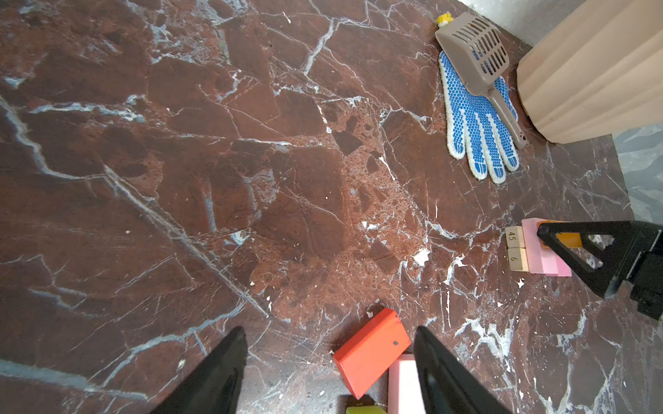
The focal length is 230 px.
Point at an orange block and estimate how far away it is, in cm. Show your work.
Position in the image: (367, 355)
Opposite edges: (343, 379), (401, 324)
Apparent span = sqrt((401 - 343)^2 + (379 - 324)^2) = 80 px
True span ≈ 6.0 cm
Distance = focal length * true span / apparent span = 230 * 6.0 / 80 = 17.2 cm
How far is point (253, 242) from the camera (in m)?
0.174
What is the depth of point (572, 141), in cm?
36.2
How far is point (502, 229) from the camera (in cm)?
29.2
